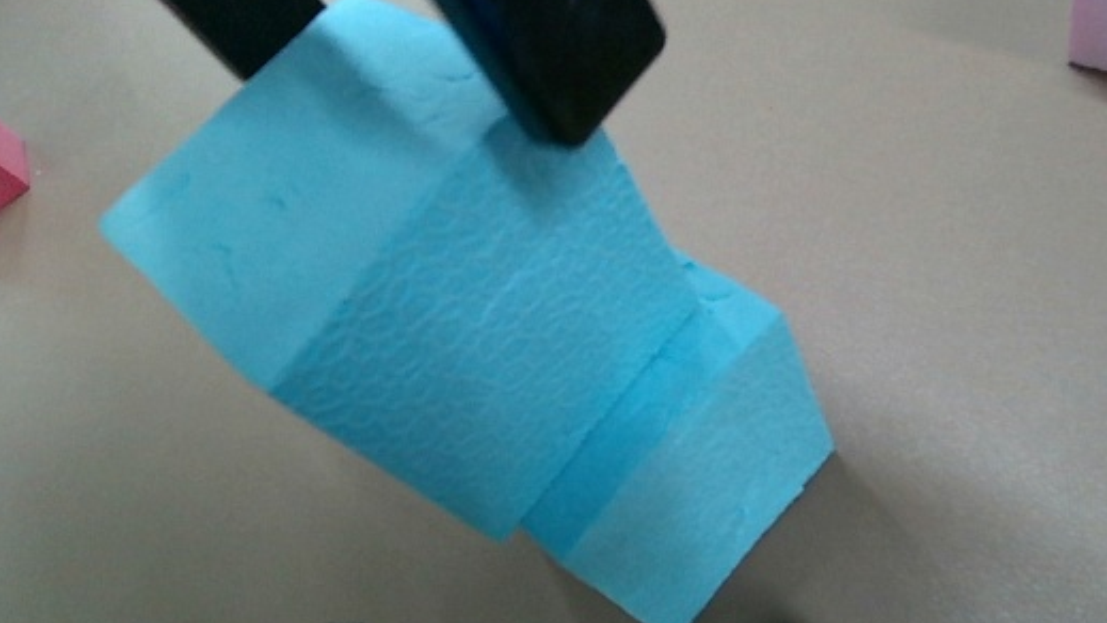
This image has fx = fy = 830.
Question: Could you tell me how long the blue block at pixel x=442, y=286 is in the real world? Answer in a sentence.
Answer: It's about 7.9 centimeters long.

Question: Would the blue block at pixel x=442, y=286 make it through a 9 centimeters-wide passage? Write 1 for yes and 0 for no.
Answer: 1

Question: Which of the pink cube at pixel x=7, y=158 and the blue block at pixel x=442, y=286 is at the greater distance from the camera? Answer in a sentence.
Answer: The pink cube is deeper.

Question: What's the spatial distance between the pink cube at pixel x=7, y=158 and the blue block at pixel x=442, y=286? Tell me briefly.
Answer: Around 45.1 centimeters.

